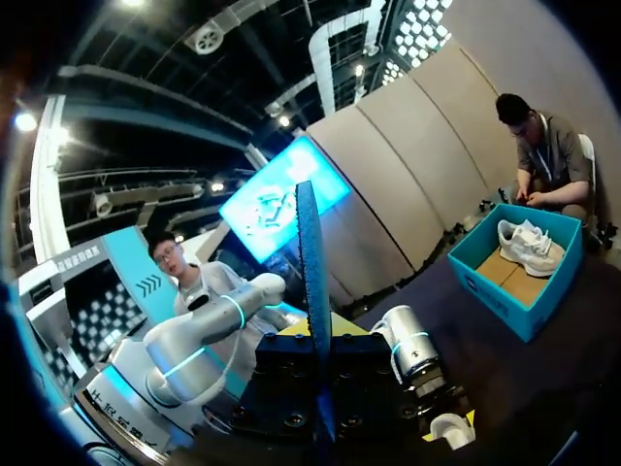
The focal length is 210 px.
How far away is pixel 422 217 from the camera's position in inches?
78.05

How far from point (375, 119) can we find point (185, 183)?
5.620 metres

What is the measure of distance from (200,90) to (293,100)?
9.661 ft

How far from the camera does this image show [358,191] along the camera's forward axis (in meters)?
1.809

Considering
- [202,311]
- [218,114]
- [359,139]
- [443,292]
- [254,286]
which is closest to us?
[202,311]

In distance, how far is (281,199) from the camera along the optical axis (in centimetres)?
170.7

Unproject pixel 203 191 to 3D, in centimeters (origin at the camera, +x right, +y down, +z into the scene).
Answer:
(-379.8, -147.3, 549.2)

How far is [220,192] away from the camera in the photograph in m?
6.033

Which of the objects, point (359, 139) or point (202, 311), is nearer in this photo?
point (202, 311)

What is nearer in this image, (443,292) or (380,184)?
(443,292)

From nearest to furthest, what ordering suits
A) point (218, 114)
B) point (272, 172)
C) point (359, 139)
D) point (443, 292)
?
point (443, 292) < point (272, 172) < point (359, 139) < point (218, 114)

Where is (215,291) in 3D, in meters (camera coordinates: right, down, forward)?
(-0.596, 0.291, 0.984)

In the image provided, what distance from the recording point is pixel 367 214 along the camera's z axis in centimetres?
185.2

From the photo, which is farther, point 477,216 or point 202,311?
point 477,216

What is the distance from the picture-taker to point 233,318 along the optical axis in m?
0.441

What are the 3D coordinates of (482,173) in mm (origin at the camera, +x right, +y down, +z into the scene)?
(1884, -779, 1805)

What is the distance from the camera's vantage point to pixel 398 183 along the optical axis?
1901 mm

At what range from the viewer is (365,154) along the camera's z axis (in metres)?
1.814

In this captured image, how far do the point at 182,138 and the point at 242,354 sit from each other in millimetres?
5166

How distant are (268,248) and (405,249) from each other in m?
1.323

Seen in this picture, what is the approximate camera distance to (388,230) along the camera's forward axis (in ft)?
6.204

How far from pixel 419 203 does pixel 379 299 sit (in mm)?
1137

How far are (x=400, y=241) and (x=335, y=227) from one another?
2.161ft
